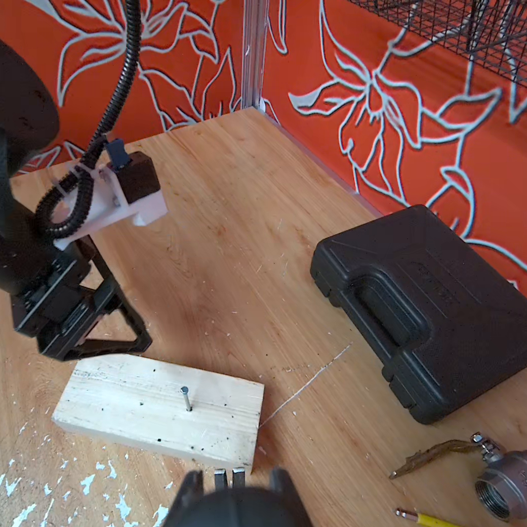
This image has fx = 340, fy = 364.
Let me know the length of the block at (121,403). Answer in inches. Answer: roughly 8.1 inches
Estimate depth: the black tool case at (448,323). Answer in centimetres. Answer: roughly 38.0 centimetres
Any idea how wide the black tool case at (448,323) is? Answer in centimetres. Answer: roughly 23.0 centimetres
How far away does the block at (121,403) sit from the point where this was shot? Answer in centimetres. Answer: roughly 35.0 centimetres
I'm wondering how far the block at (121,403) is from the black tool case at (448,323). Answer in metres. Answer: roughly 0.365 metres
